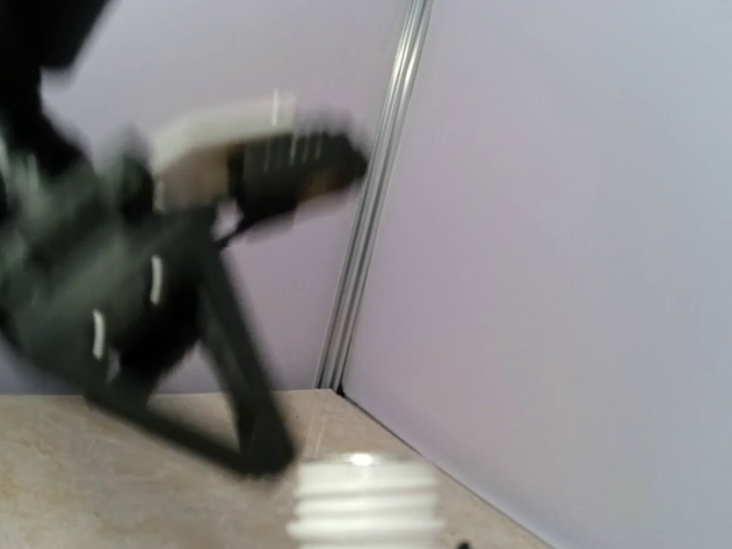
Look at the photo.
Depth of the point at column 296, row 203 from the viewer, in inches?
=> About 9.3 in.
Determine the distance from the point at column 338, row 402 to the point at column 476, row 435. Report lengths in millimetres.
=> About 247 mm.
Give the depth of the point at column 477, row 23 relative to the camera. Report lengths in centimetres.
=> About 84.9 cm.
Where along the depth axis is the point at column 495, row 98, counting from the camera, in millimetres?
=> About 812 mm.
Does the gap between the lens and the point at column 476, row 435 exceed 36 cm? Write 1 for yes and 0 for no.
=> 1
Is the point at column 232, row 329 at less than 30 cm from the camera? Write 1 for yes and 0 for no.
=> 1
